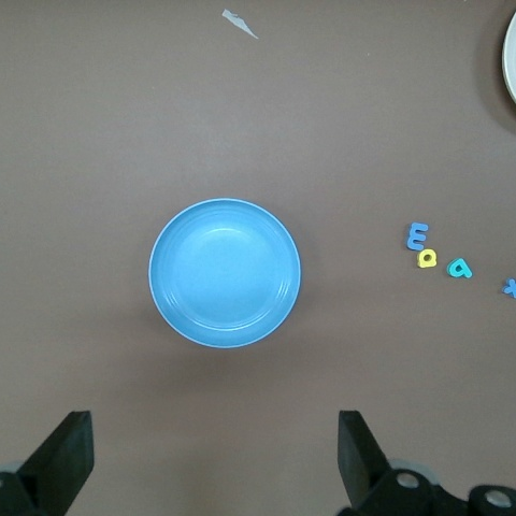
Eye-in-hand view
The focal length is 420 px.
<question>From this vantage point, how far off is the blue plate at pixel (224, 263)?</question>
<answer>0.559 m</answer>
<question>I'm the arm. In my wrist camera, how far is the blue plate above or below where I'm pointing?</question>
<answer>up 0.026 m</answer>
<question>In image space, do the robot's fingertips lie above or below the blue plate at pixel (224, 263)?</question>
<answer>below</answer>
